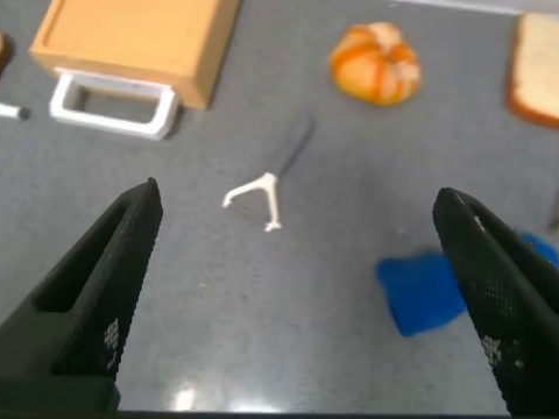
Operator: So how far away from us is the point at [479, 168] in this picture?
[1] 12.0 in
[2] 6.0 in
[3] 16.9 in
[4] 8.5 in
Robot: 3
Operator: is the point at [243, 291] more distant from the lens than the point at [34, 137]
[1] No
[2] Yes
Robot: 1
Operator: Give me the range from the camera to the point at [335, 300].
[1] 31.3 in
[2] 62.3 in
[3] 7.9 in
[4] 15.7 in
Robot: 4
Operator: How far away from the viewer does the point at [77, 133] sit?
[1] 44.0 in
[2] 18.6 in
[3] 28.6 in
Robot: 2
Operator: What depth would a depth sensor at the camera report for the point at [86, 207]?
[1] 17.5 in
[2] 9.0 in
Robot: 1
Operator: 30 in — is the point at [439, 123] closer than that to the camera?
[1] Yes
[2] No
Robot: 1
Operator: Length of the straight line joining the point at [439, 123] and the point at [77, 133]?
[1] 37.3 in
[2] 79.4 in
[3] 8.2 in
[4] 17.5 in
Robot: 4
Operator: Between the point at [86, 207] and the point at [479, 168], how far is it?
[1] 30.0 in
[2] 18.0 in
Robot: 2
